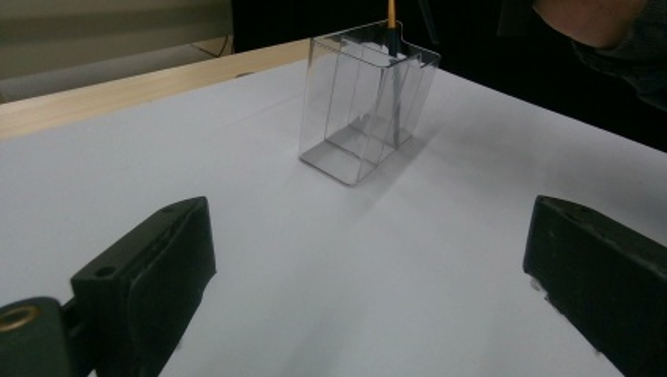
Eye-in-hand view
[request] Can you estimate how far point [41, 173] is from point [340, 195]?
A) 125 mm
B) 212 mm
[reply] B) 212 mm
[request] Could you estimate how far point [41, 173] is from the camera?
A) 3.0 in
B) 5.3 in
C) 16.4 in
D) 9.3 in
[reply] D) 9.3 in
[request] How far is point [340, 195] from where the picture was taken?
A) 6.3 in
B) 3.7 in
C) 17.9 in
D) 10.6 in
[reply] D) 10.6 in
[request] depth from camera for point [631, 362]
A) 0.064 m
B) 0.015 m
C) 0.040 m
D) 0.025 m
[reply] A) 0.064 m
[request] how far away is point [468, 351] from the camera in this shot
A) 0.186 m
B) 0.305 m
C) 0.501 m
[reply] A) 0.186 m
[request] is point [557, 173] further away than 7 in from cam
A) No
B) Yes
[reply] B) Yes
